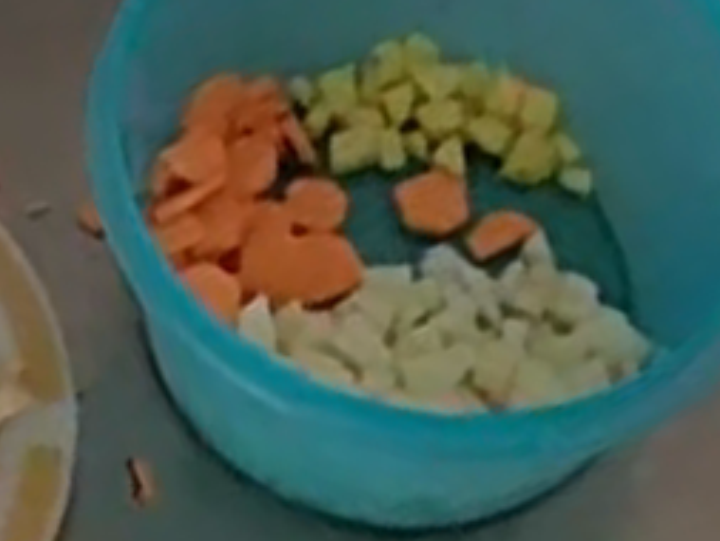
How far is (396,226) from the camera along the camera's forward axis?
72.0cm

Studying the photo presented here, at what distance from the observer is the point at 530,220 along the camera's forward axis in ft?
2.37

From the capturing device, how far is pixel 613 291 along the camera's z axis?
72.6 cm

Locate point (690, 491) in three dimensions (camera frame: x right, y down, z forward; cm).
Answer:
(10.4, 7.0, 69.2)

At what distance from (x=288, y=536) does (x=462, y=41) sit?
0.18 m

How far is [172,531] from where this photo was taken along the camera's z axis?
66.9 cm

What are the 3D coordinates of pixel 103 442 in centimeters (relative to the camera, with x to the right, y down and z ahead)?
(-8.0, 5.4, 67.2)

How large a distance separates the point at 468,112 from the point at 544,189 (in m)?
0.04

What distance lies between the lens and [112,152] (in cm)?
60.4

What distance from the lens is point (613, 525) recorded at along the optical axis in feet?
2.25

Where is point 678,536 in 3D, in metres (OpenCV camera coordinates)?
(0.100, 0.084, 0.687)

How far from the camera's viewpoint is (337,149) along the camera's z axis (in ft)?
2.38

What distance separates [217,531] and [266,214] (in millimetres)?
103

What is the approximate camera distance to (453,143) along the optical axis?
0.73m

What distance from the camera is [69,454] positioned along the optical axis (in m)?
0.66

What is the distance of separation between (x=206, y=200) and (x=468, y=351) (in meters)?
0.10
